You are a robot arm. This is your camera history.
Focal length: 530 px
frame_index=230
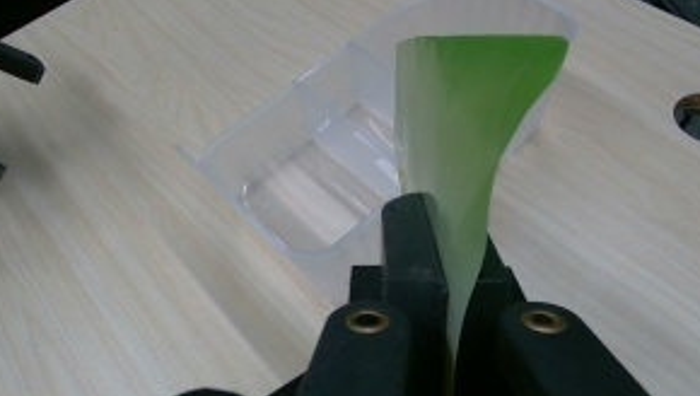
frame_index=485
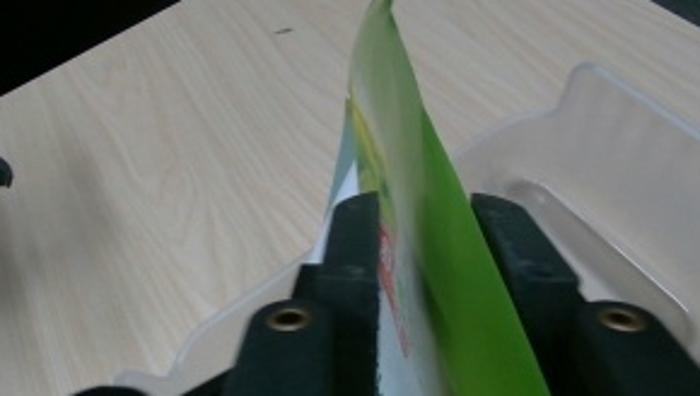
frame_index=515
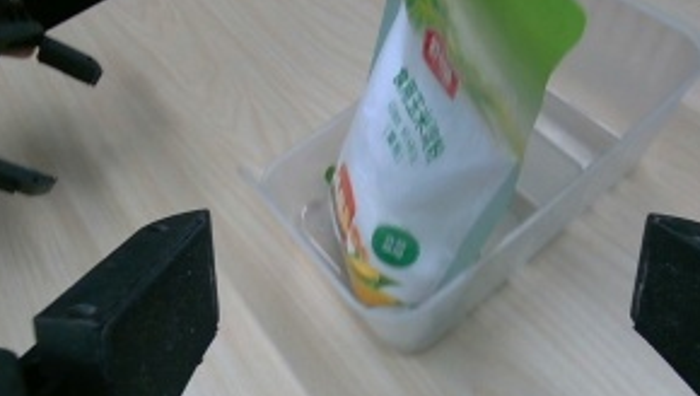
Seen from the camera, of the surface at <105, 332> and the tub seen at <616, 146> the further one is the tub seen at <616, 146>.
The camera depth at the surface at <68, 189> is 41 centimeters.
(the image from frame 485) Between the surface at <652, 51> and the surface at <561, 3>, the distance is 8 centimeters.
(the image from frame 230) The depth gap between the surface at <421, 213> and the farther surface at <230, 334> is 23 centimeters.
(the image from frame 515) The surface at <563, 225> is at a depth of 31 centimeters.
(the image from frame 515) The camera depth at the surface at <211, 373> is 31 centimeters.
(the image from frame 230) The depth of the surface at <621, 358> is 29 centimeters.
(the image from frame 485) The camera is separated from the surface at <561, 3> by 39 centimeters.
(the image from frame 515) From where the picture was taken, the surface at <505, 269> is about 29 centimeters away.
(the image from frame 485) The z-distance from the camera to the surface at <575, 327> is 7 centimeters.
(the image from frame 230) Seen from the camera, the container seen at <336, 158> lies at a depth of 40 centimeters.
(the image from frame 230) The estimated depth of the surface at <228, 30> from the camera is 50 centimeters.
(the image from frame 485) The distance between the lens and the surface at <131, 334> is 30 centimeters.
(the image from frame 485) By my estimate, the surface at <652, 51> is 34 centimeters from the camera.
